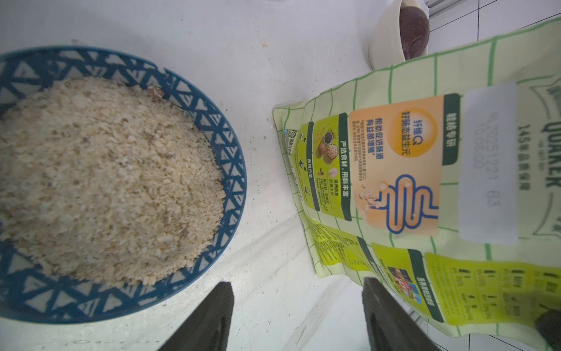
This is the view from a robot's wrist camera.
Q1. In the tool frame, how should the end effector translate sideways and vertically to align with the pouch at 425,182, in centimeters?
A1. right 7.4 cm; up 3.7 cm

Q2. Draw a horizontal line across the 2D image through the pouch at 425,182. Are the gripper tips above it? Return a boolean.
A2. false

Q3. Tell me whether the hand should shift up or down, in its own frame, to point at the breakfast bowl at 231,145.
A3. up

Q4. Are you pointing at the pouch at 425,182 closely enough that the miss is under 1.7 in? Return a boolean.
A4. false

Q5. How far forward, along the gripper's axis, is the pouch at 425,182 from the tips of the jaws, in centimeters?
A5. 3.1 cm

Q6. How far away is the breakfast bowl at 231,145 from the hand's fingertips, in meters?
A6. 0.085 m

